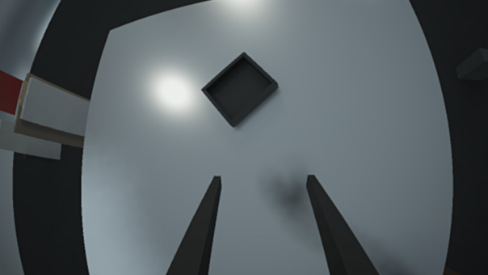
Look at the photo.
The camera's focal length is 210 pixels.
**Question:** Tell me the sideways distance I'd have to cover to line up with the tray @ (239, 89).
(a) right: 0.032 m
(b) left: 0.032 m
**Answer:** b

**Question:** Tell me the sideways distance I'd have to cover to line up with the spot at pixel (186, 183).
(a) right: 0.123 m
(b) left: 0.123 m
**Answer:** b

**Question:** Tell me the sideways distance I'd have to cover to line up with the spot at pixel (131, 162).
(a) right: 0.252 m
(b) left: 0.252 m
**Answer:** b

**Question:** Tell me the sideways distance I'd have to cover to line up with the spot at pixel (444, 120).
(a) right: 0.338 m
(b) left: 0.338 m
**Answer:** a

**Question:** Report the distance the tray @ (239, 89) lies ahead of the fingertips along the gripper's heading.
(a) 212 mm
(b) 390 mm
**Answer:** a

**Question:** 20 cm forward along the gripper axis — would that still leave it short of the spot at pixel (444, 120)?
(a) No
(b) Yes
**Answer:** a

